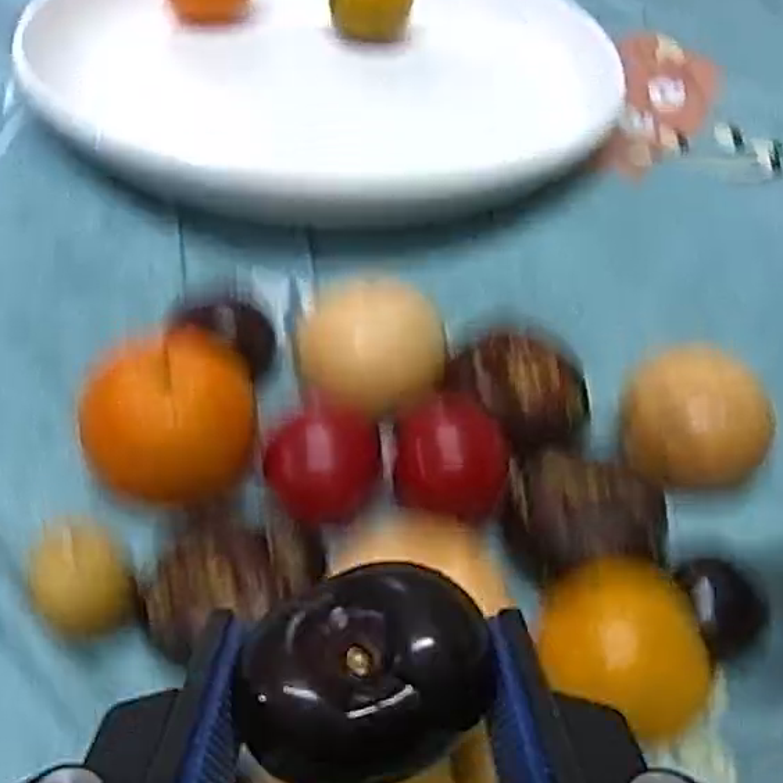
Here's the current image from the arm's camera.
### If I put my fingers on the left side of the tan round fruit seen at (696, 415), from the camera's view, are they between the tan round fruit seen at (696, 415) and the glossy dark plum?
yes

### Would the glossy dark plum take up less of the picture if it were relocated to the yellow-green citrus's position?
yes

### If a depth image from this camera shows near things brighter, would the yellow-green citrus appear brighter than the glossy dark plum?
no

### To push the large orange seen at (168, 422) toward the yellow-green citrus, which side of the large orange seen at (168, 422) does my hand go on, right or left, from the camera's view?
left

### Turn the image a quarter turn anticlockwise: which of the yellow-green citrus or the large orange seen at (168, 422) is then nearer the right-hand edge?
the large orange

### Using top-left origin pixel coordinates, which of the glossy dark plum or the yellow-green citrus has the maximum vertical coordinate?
the glossy dark plum

